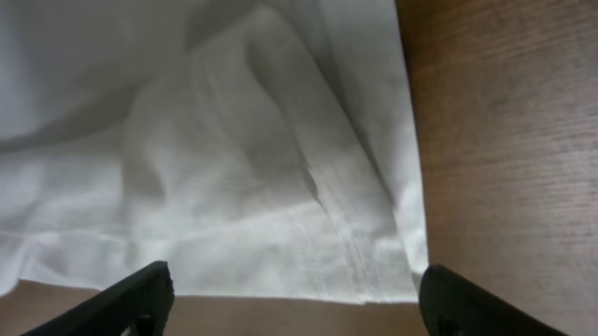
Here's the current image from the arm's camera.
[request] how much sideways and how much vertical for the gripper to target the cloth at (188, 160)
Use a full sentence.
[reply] To line the gripper up with the cloth, it should move 4.5cm left and 2.1cm up.
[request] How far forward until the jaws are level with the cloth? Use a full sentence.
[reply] The cloth lies ahead of the gripper tips, along the gripper axis, by 4.4cm.
